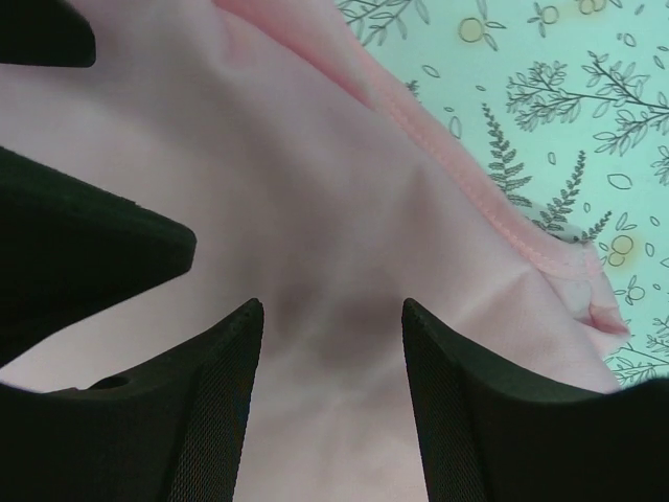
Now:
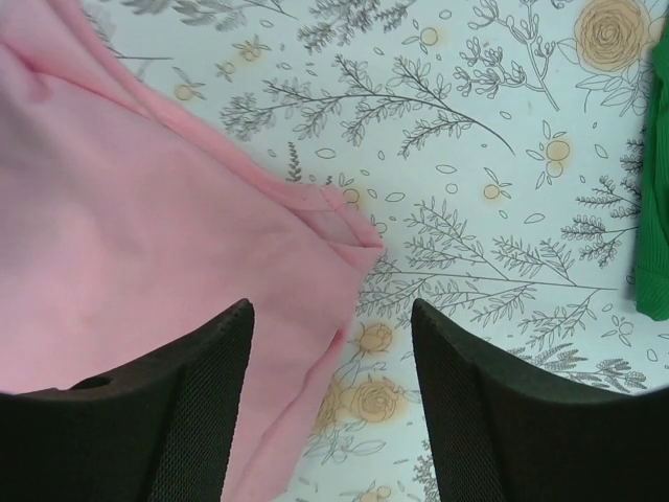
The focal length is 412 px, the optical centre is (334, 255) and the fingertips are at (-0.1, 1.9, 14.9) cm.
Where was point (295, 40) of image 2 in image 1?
[662, 6]
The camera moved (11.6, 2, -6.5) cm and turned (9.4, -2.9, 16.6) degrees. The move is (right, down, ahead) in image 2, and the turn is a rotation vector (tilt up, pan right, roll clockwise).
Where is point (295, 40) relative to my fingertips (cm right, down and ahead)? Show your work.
In image 1: (662, 6)
Lens distortion: small
Without the rotation = (662, 6) rotated by (-9.4, 2.9, -16.6) degrees = (591, 5)
Parallax in x = 591 - 295 = 296 px
Pixels from centre = 591 - 334 = 257 px
Depth = (focal length × move right - pixels from centre × move ahead) / parallax = (412 × 11.6 - 257 × (-6.5)) / 296 = (4779.2 - (-1670.5)) / 296 = 6449.7 / 296 = 21.8 cm
Right of the camera = (x - centre x) × depth / focal length = (295 - 334) × 21.8 / 412 = -2.1 cm
Down from the camera = (y - centre y) × depth / focal length = (40 - 255) × 21.8 / 412 = -11.4 cm
From the fingertips = (right, down, depth) - fingertips = (-2.1, -11.4, 21.8) - (-0.1, 1.9, 14.9) = (-2.0, -13.3, 6.9) cm
Between the fingers? no
